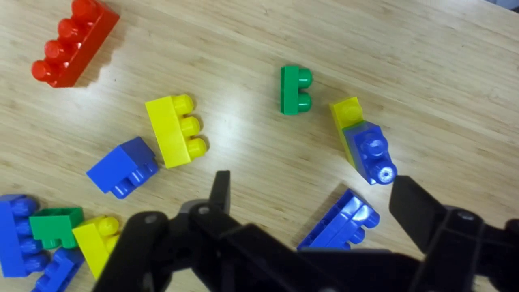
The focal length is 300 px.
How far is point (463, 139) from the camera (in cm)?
42.1
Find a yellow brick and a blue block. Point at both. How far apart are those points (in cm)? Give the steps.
Yellow brick: pixel (175, 127), depth ≈ 41.2 cm
Blue block: pixel (123, 170), depth ≈ 40.2 cm
Gap in the image plane ≈ 9.0 cm
Depth gap = 41.2 − 40.2 = 1.0 cm
Total distance = √(gap in the image plane² + depth gap²) = √(9.0² + 1.0²) = 9.1 cm
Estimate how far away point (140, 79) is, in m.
0.431
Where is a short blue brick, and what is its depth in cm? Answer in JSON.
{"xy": [352, 214], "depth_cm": 41.8}
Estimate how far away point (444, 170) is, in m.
0.434
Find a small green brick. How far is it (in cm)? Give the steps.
Position in the image: (53, 222)
Edges: (55, 208), (57, 247)
Span in the image = √((57 − 55)² + (247 − 208)²) = 39 px
Actual span ≈ 6.1 cm
Distance = focal length × actual span / span in the image = 300 × 6.1 / 39 = 46.9 cm
